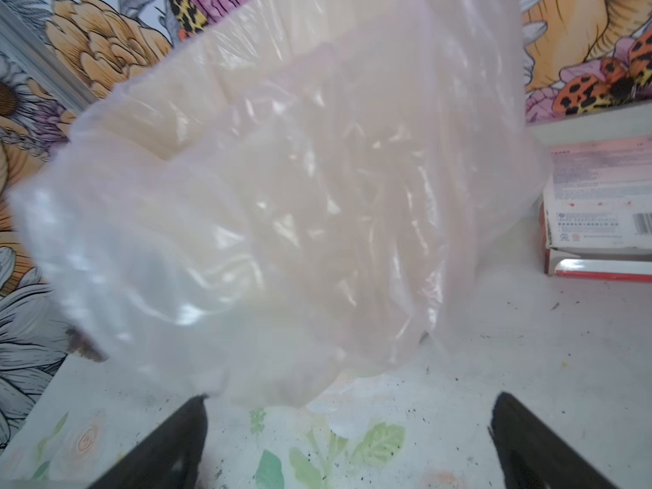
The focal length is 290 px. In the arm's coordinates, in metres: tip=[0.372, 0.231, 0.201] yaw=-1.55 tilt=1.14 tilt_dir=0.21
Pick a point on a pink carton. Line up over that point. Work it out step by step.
Pink carton: at (613, 188)
Going straight down, the gripper lands at: (440, 451)
Error right in the picture ≈ 0.196 m
Error up in the picture ≈ 0.186 m
Picture right, in the arm's axes = (cos(yaw), sin(yaw)) = (cos(-1.55), sin(-1.55)) = (0.021, -1.000)
Picture up, in the arm's axes = (-sin(yaw), cos(yaw)) = (1.000, 0.021)
Move = error right × picture right + error up × picture up = 0.196 × (0.021, -1.000) + 0.186 × (1.000, 0.021) = (0.190, -0.192) m
Goal = tip + move = (0.372, 0.231) + (0.190, -0.192) = (0.562, 0.039) m
Distance to move = √(0.190² + (-0.192)²) = 0.270 m
Lined up before the move (within 0.02 m)? 0.270 ≥ 0.02, so no
